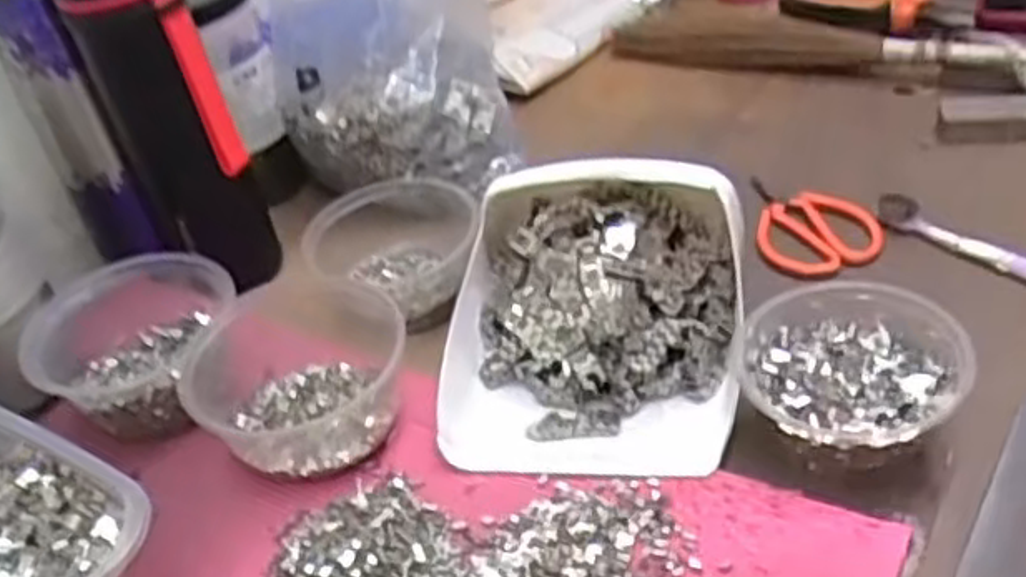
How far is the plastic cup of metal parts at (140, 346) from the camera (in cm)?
58.2
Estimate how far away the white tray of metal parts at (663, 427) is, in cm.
54.8
